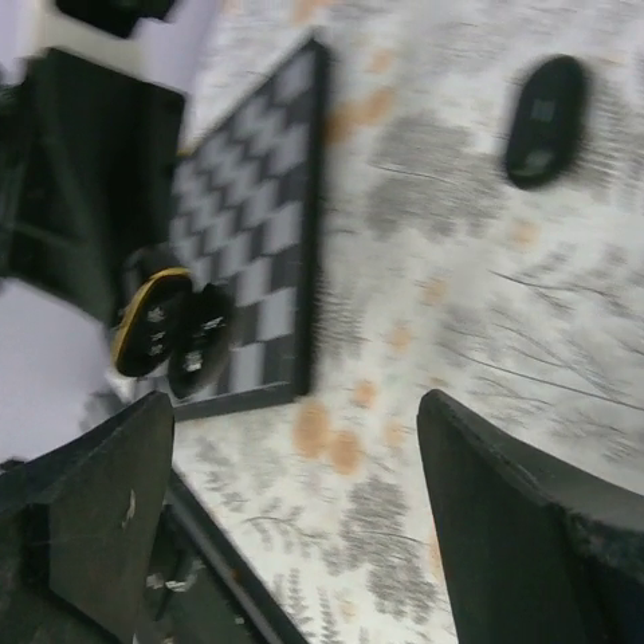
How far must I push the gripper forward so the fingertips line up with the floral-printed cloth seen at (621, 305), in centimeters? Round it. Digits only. 9
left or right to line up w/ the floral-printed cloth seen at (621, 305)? right
